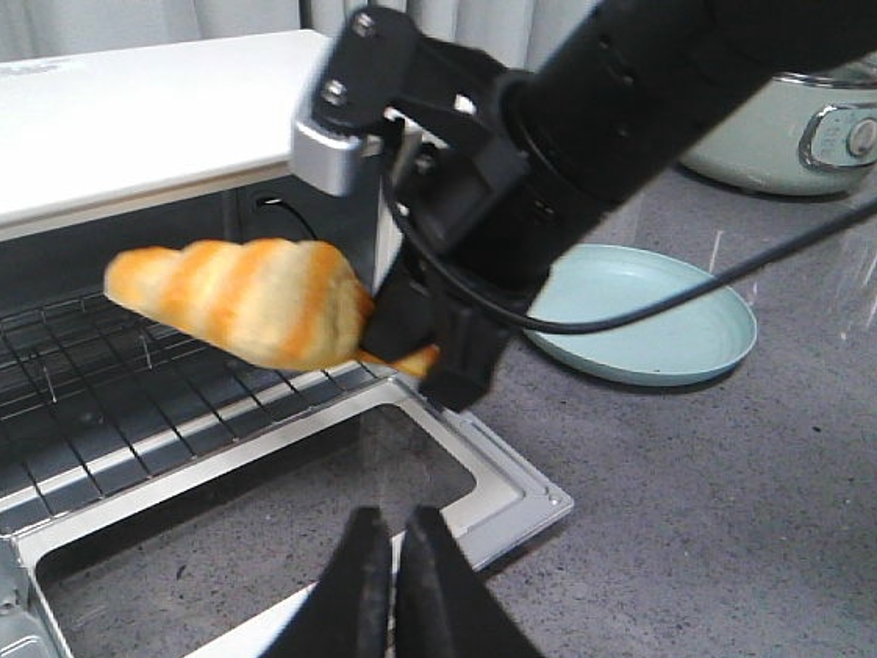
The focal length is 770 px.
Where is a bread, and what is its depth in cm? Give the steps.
Location: (280, 303)
Endpoints: (118, 304), (372, 304)
Apparent size = 372 − 118 = 254 px
Physical size ≈ 11.2 cm
Depth = focal length × physical size / apparent size = 770 × 11.2 / 254 = 34.0 cm
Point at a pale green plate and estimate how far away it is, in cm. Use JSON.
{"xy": [694, 343], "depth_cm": 62.2}
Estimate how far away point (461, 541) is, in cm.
40.1
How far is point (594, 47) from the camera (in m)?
0.235
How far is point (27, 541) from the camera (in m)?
0.374
